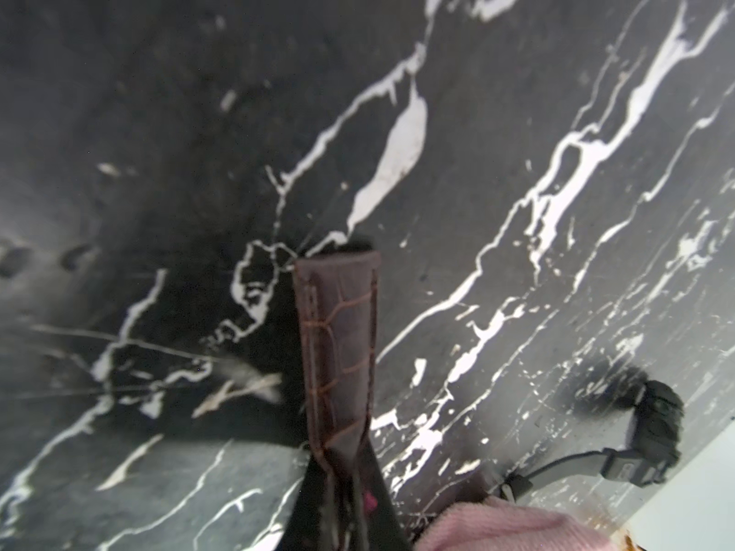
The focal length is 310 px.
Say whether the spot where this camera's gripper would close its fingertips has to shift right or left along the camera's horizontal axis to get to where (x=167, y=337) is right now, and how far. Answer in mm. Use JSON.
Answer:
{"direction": "left", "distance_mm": 32}

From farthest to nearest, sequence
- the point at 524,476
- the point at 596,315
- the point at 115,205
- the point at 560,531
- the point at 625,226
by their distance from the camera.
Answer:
the point at 524,476
the point at 560,531
the point at 596,315
the point at 625,226
the point at 115,205

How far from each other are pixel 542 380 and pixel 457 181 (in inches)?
4.41

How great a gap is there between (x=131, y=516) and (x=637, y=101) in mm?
168

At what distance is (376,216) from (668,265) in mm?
157

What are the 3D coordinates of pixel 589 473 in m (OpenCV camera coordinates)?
(0.137, 0.115, 0.204)

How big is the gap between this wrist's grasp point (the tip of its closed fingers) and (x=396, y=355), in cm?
3.2

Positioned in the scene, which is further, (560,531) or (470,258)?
(560,531)

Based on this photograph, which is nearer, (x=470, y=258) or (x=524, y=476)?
(x=470, y=258)

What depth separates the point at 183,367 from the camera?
0.205 ft

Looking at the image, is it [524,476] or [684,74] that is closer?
[684,74]

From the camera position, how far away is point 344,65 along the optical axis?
5.0cm

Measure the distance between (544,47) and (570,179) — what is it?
36 millimetres

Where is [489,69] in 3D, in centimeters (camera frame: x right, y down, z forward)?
(2.4, -3.9, 6.4)

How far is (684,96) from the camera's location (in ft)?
0.320

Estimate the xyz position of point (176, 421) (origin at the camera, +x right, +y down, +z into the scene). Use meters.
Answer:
(-0.044, 0.031, 0.068)

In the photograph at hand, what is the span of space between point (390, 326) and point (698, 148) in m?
0.125

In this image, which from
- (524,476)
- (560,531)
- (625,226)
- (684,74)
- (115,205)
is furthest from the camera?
(524,476)

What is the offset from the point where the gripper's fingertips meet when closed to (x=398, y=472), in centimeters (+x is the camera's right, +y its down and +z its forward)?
(1.9, 2.3, 2.8)

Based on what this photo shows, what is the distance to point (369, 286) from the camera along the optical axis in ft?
0.230

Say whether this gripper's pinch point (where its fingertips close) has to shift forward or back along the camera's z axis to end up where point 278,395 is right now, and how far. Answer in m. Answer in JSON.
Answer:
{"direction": "back", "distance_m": 0.018}

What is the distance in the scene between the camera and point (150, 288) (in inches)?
2.06

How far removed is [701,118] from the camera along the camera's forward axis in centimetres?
10.7

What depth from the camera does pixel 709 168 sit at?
0.409 ft

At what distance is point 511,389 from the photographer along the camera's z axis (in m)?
0.134

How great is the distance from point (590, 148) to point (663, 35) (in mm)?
28

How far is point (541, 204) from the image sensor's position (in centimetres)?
9.0
